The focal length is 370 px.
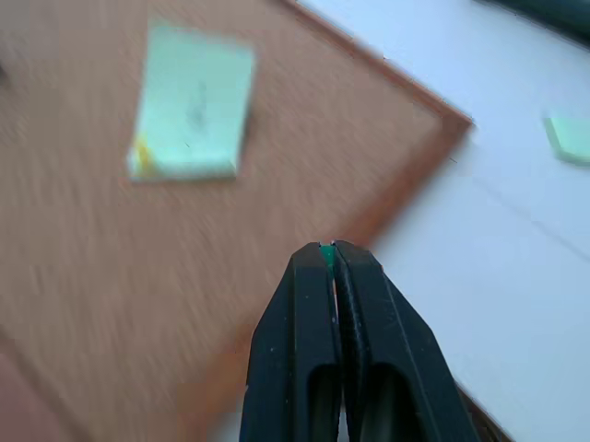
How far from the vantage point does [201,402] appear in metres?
0.127

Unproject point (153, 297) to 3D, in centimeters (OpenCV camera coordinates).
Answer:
(-5.4, 2.9, 14.2)

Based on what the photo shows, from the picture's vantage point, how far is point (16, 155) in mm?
161

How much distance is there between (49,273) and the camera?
0.138m

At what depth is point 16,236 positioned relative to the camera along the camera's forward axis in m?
0.142

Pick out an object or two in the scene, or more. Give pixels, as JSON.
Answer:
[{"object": "tiny green pushpin", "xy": [326, 256]}]

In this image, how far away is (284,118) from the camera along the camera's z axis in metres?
0.216

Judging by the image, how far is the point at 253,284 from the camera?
0.155 m

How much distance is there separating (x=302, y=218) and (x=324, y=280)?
10.8cm

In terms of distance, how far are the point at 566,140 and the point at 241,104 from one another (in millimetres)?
280

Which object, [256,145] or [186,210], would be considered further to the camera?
[256,145]

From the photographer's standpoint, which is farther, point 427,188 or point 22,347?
point 427,188

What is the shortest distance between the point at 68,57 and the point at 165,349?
0.175 meters

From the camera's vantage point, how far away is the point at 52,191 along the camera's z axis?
0.156 metres

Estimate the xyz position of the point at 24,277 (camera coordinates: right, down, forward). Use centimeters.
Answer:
(-10.1, 2.1, 13.5)

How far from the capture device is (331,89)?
24.3 cm

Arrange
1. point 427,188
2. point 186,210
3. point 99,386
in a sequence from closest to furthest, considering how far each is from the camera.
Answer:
point 99,386 → point 186,210 → point 427,188

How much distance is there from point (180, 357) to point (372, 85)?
218mm
